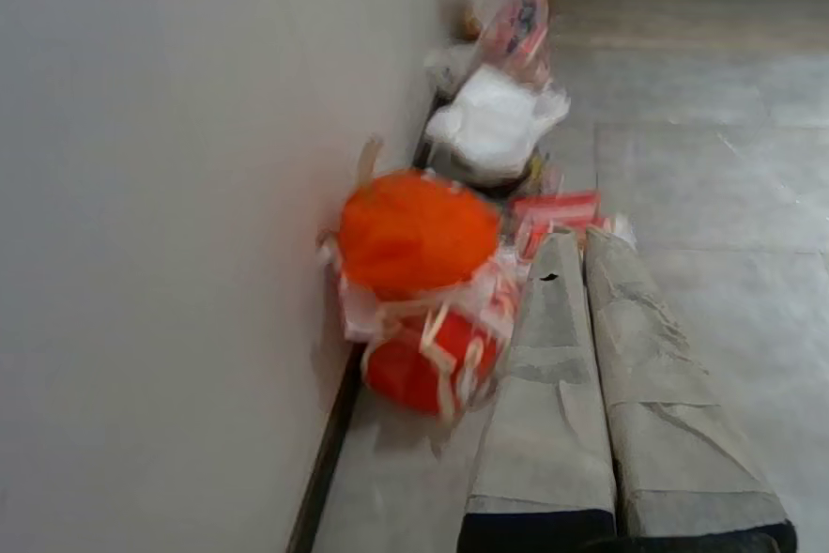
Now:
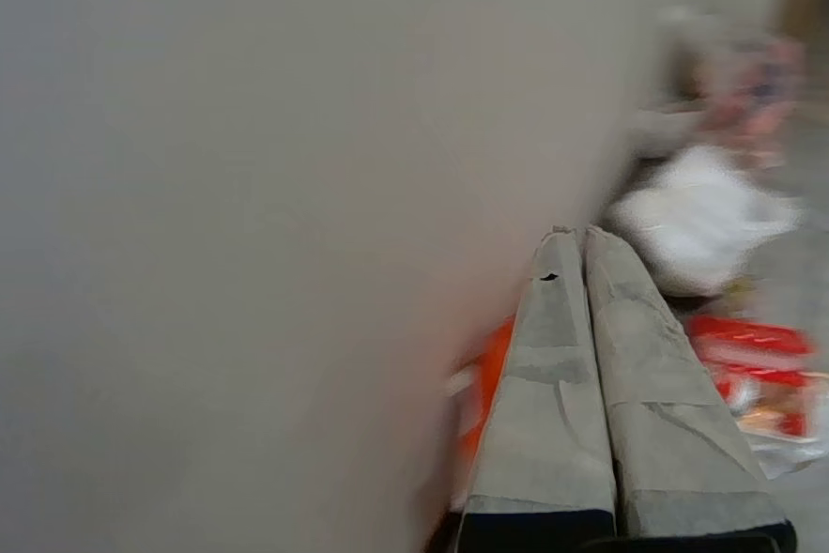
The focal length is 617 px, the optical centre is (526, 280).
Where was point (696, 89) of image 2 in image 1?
[471, 27]
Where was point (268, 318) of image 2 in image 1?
[172, 149]
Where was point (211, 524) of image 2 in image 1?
[165, 306]
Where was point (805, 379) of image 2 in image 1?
[601, 218]
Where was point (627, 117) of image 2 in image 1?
[419, 58]
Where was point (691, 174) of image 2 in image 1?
[483, 91]
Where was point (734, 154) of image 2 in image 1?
[511, 71]
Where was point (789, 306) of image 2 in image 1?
[583, 180]
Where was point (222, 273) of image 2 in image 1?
[135, 102]
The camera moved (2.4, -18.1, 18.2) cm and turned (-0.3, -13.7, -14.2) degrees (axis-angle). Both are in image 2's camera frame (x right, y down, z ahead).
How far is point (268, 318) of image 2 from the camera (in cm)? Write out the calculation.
In image 1: (172, 149)
Lens distortion: small
With the camera's turn undone = (172, 149) rotated by (0.3, 13.7, 14.2) degrees = (384, 99)
Disparity in y = 99 − 318 = -219 px
Pixels from centre = 99 − 280 = -181 px
Depth = (focal length × move down − pixels from centre × move ahead) ÷ disparity = (617 × (-18.1) − (-181) × 18.2) ÷ (-219) = (-11167.7 − (-3294.2)) ÷ (-219) = -7873.5 ÷ (-219) = 36.0 cm
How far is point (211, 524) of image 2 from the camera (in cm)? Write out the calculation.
In image 1: (165, 306)
Lens distortion: small
With the camera's turn undone = (165, 306) rotated by (0.3, 13.7, 14.2) degrees = (345, 237)
Disparity in y = 237 − 524 = -287 px
Pixels from centre = 237 − 280 = -43 px
Depth = (focal length × move down − pixels from centre × move ahead) ÷ disparity = (617 × (-18.1) − (-43) × 18.2) ÷ (-287) = (-11167.7 − (-782.6)) ÷ (-287) = -10385.1 ÷ (-287) = 36.2 cm
